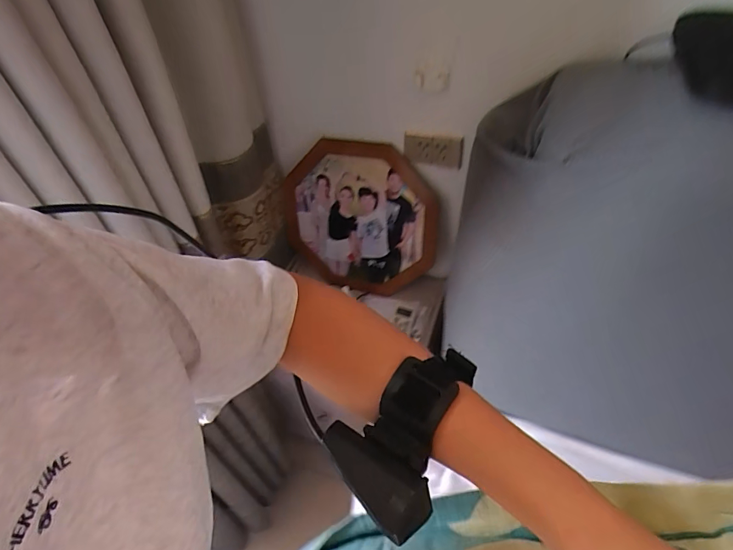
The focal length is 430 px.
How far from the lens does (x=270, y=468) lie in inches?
40.62

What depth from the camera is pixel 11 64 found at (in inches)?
15.41

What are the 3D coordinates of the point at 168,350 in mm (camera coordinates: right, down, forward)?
(-103, 39, 223)

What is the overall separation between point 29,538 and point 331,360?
0.162 m

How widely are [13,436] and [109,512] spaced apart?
0.072 metres

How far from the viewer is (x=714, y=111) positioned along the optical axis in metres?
0.464

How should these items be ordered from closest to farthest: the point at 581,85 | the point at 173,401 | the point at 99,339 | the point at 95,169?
the point at 99,339 → the point at 173,401 → the point at 95,169 → the point at 581,85

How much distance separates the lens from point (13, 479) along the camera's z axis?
0.521 feet

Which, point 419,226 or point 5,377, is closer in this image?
point 5,377

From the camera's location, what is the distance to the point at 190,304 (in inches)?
9.07

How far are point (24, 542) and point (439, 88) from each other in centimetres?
76.6

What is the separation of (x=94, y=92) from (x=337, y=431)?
482 mm

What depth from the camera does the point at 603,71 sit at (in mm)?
528

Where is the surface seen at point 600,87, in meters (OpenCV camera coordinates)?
(0.282, -0.227, 0.516)

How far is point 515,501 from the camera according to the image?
213 mm

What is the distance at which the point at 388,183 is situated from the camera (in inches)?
36.18

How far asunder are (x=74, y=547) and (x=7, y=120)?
1.297ft

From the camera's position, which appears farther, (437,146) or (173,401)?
(437,146)

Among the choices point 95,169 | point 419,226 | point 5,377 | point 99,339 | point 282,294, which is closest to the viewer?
point 5,377

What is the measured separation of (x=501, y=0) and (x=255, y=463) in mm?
998

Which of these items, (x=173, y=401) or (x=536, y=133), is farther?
(x=536, y=133)

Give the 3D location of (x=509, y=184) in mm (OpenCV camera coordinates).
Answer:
(210, -134, 630)

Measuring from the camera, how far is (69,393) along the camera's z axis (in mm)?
190
